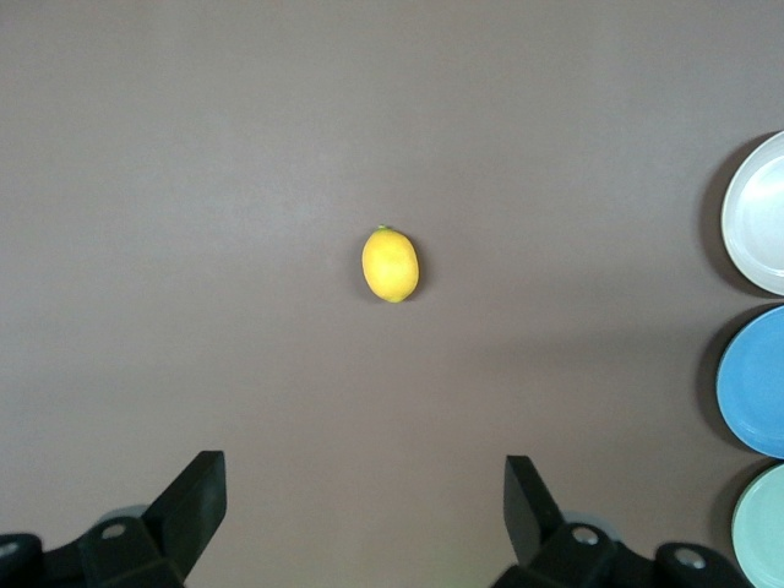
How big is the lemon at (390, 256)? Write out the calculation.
True size ≈ 8.7 cm
Opposite edges: (390, 228), (390, 301)
Size in the image = 301 - 228 = 73 px
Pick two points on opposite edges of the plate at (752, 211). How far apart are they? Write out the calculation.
True size ≈ 14.8 cm
Opposite edges: (752, 152), (752, 282)
Size in the image = 282 - 152 = 130 px
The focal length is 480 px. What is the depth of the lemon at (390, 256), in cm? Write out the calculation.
Distance = focal length · true size / size in the image = 480 · 8.7 / 73 = 57.2 cm
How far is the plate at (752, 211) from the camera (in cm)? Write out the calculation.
Distance = focal length · true size / size in the image = 480 · 14.8 / 130 = 54.6 cm
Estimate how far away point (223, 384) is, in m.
0.63
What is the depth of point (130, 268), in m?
0.62
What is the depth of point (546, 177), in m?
0.57
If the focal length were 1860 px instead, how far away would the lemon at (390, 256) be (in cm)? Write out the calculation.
Distance = focal length · true size / size in the image = 1860 · 8.7 / 73 = 221.7 cm
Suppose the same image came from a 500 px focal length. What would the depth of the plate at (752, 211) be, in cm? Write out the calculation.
Distance = focal length · true size / size in the image = 500 · 14.8 / 130 = 56.9 cm
